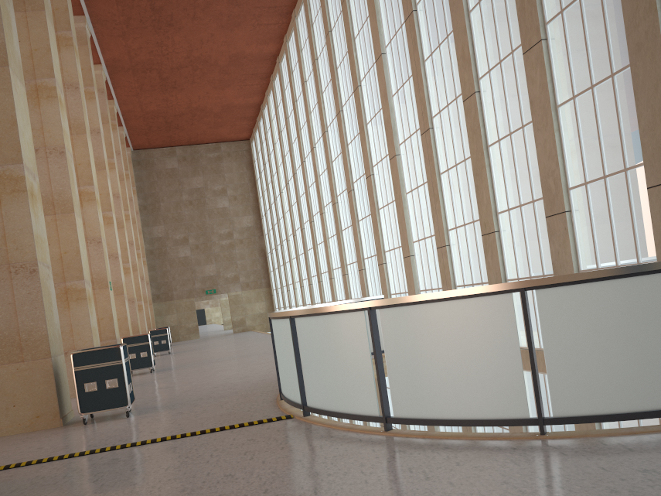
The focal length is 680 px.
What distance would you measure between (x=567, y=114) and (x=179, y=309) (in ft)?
168

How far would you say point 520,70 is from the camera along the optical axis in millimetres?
15366

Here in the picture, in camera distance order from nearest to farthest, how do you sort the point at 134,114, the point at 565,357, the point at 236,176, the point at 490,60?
1. the point at 565,357
2. the point at 490,60
3. the point at 134,114
4. the point at 236,176

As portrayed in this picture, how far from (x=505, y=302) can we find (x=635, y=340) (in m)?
1.42

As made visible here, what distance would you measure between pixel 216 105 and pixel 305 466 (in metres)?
47.1

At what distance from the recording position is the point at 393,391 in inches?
347

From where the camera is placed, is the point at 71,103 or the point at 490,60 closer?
the point at 490,60

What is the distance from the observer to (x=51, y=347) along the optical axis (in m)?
14.5

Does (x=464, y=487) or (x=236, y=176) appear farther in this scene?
(x=236, y=176)

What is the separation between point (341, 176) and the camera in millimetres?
32328

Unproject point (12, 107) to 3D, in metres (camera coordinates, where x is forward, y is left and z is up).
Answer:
(14.76, 6.68, 2.94)

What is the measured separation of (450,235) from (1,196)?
39.2 ft

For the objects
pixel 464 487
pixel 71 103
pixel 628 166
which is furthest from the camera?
pixel 71 103

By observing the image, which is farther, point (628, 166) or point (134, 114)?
point (134, 114)

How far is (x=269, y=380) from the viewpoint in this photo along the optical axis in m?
17.6

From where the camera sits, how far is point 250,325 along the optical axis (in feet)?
204

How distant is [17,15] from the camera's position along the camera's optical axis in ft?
70.2

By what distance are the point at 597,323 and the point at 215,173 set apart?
57.7 metres

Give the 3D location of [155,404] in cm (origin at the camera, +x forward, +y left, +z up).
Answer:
(1587, 410, -366)

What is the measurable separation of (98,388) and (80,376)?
429 millimetres

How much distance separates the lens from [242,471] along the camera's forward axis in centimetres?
790

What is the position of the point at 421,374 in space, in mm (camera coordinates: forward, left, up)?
(8449, -1142, -1585)

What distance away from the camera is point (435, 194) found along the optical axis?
20654 mm
